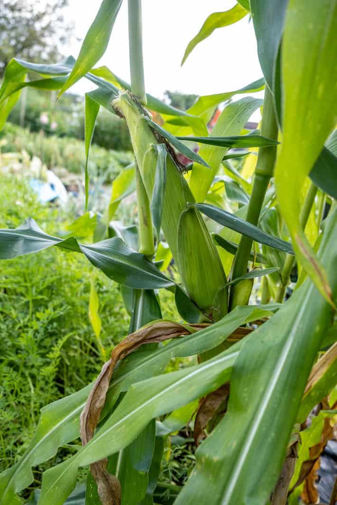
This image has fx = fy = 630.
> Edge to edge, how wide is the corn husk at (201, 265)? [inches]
Just about 1.8 in.
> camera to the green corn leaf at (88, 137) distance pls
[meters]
The camera is 0.777 m from the green corn leaf at (88, 137).
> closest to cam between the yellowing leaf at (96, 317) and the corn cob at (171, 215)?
Pretty sure it's the corn cob.
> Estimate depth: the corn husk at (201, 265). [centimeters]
66.5 cm from the camera.
